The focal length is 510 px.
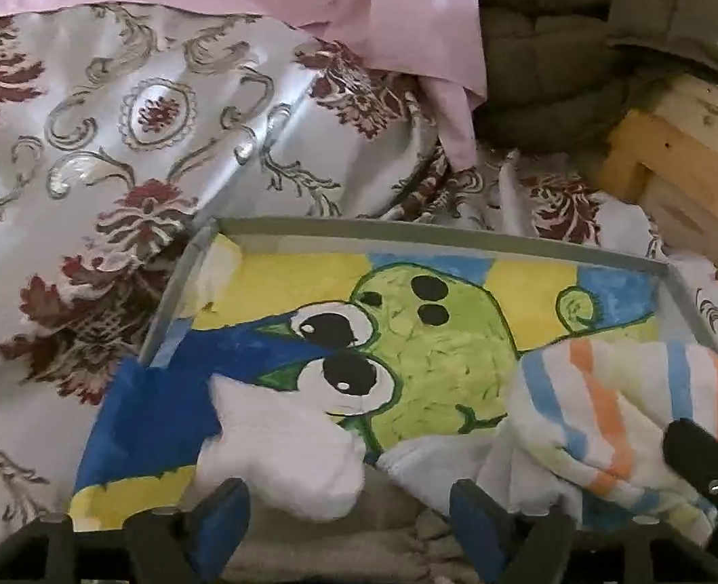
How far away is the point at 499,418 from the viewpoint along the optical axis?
0.906 ft

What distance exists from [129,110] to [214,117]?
0.07 metres

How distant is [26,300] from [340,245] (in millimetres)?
219

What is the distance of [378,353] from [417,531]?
0.443ft

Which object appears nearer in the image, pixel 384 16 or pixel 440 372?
pixel 440 372

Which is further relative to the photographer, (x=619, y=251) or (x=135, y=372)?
(x=619, y=251)

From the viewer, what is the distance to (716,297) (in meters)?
0.33

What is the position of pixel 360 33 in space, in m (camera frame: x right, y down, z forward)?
(0.003, -0.303, 0.538)

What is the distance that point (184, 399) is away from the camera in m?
0.25

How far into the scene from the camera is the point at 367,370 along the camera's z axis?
29.8cm

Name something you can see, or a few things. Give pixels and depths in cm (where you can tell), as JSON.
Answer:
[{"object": "wooden crate", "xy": [716, 171], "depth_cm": 40.6}, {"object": "grey-rimmed tray", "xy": [411, 230], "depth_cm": 36.1}, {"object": "striped cloth", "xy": [615, 415], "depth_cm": 16.9}, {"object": "olive quilted jacket", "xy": [580, 22], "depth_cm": 47.7}, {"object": "beige knitted cloth", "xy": [344, 544], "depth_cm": 18.0}, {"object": "white sock", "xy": [290, 456]}]

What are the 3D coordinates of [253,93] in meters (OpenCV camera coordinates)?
(-0.086, -0.169, 0.398)

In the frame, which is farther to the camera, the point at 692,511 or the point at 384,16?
the point at 384,16

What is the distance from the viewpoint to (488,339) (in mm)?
320

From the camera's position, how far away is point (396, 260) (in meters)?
0.36

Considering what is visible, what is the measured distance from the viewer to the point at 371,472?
0.21m

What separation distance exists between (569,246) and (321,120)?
0.749ft

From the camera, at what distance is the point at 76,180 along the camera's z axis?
1.067 ft
